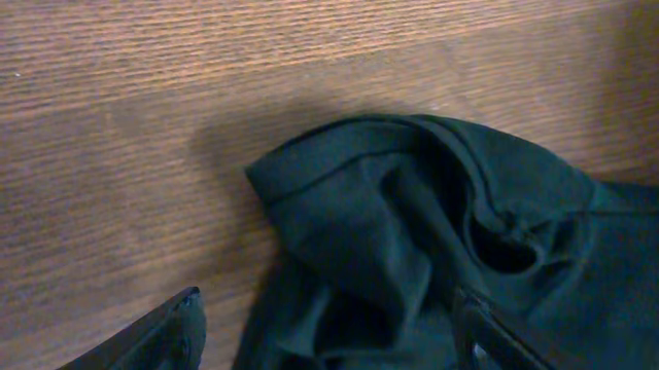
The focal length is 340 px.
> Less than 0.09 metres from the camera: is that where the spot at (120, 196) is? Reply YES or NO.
NO.
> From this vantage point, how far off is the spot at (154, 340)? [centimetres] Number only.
7.0
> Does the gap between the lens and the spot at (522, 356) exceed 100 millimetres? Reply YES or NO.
NO.
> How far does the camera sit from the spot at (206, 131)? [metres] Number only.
0.130
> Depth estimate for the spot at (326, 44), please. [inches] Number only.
5.8
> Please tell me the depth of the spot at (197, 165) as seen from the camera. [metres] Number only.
0.128
